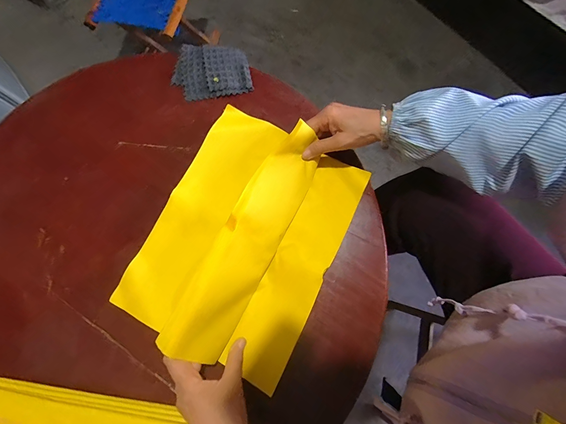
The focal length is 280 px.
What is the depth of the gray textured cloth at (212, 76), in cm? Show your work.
Edge pixels: (170, 81), (252, 81)
True size ≈ 14.9 cm
Size in the image = 252 − 170 = 82 px
Depth = focal length × true size ÷ size in the image = 280 × 14.9 ÷ 82 = 50.9 cm
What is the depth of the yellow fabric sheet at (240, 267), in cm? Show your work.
Edge pixels: (300, 119), (191, 360)
True size ≈ 37.1 cm
Size in the image = √((300 − 191)² + (360 − 119)²) = 265 px
Depth = focal length × true size ÷ size in the image = 280 × 37.1 ÷ 265 = 39.2 cm
